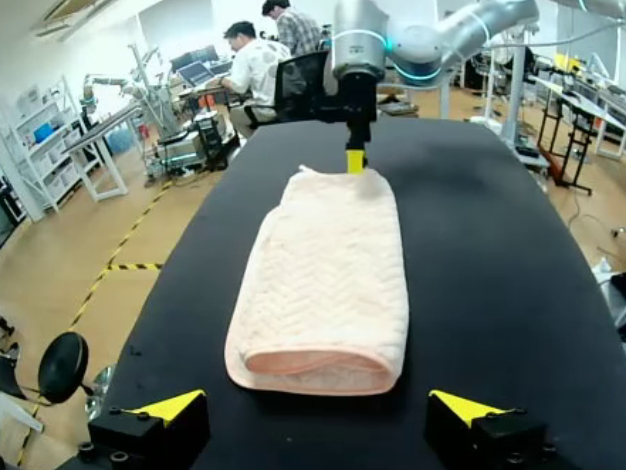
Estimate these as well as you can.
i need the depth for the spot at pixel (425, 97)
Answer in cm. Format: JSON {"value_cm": 329.1}
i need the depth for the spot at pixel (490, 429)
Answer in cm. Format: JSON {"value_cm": 6.3}
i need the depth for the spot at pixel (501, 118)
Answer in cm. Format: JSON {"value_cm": 272.8}
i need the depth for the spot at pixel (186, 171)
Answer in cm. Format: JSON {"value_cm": 238.3}
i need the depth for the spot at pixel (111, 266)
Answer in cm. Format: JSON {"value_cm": 167.7}
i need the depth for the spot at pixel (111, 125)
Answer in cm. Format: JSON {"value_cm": 217.0}
